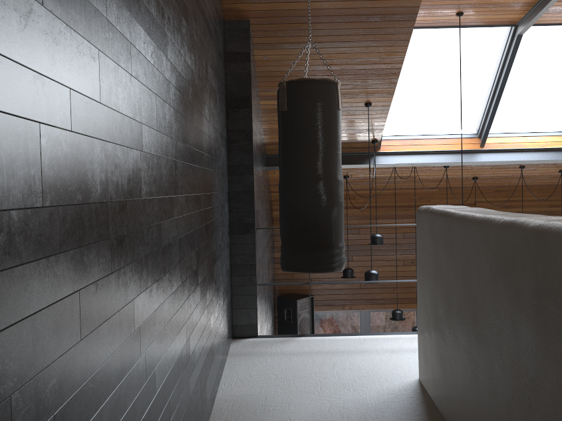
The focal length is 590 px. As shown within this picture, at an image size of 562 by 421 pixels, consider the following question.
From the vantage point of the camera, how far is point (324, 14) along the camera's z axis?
4.78 m

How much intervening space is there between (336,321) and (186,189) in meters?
7.89

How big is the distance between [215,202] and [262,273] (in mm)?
2139

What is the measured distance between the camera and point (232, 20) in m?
4.84

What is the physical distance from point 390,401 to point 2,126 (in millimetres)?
2991

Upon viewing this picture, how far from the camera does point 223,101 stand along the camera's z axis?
4607 mm

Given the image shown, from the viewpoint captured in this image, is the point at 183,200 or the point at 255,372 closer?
the point at 183,200

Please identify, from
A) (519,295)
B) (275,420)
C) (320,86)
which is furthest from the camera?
(320,86)

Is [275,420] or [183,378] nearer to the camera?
[183,378]

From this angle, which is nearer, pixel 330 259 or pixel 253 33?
pixel 330 259

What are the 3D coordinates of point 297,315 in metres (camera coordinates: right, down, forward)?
(0.25, 1.58, 8.87)

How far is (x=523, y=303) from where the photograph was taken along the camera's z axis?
1.96 meters

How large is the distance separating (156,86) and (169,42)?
13.4 inches

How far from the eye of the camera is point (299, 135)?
3.79m

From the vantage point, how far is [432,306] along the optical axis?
3.29 metres

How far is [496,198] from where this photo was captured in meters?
8.96

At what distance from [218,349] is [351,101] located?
3.31 meters

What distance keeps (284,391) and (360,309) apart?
20.2 ft

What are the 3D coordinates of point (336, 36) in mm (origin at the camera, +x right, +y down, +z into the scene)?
(482, -1500, 5066)

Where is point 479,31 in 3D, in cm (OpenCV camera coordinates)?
(211, -191, 622)

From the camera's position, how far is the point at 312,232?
3799 millimetres

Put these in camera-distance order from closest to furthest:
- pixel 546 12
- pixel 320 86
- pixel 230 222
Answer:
pixel 320 86, pixel 230 222, pixel 546 12

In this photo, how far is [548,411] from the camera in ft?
5.94
